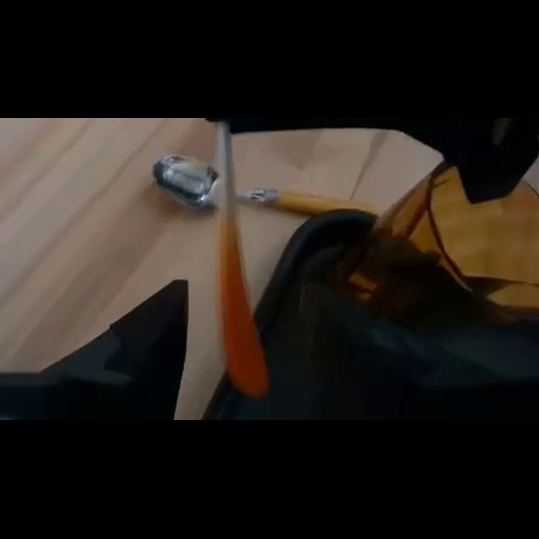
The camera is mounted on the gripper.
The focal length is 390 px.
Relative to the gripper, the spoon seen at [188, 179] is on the left.
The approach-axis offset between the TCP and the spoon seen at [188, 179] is 16.5 cm.
